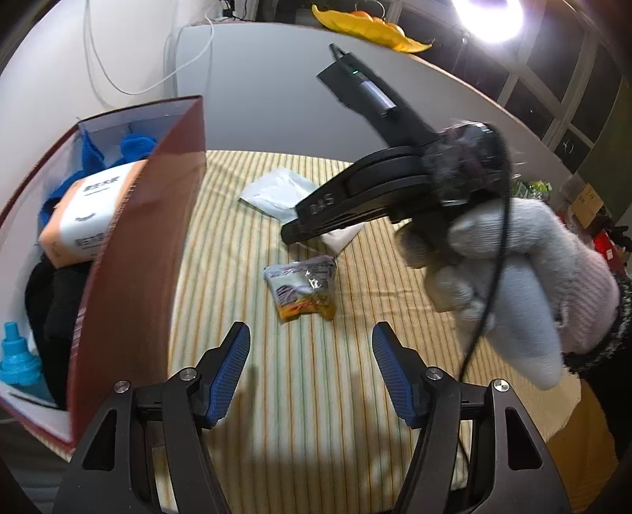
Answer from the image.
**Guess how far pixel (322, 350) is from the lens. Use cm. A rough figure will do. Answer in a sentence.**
The depth of pixel (322, 350) is 17 centimetres.

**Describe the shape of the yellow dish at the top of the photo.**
Long and curved, with pointed ends

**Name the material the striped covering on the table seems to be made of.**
Fabric

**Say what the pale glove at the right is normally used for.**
Covering and protecting a hand

